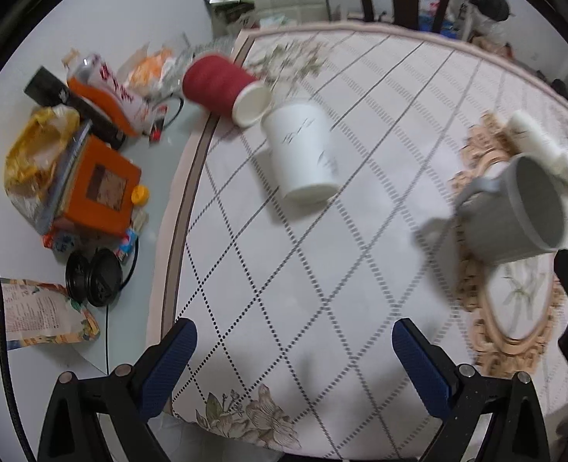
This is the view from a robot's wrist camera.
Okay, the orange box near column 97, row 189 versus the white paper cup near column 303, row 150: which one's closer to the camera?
It's the white paper cup.

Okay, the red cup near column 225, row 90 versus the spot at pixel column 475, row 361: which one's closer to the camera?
It's the spot at pixel column 475, row 361.

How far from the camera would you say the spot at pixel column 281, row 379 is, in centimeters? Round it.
Approximately 20 centimeters.

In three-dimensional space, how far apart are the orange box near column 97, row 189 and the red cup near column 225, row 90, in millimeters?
Roughly 206 millimeters.

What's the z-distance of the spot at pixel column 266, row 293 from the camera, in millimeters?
I'd estimate 228 millimeters.

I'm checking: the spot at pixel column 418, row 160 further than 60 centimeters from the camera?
no

